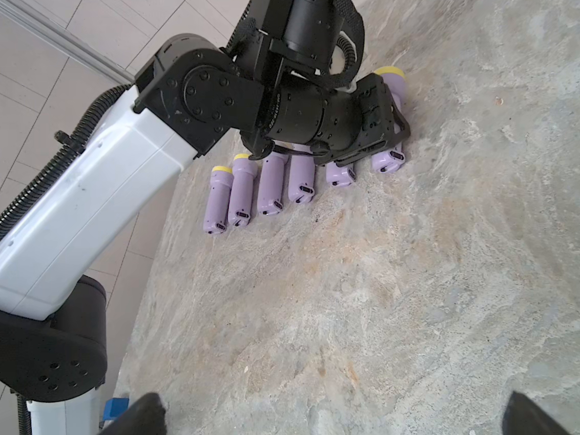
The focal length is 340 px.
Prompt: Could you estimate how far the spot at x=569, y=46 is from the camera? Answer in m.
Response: 0.309

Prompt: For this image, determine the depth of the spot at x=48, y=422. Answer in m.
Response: 0.320

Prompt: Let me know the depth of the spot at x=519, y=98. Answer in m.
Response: 0.329

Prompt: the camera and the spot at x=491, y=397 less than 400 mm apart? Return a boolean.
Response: true

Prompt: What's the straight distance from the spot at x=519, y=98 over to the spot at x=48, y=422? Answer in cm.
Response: 51.9

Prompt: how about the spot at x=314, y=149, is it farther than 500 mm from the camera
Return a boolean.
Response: false

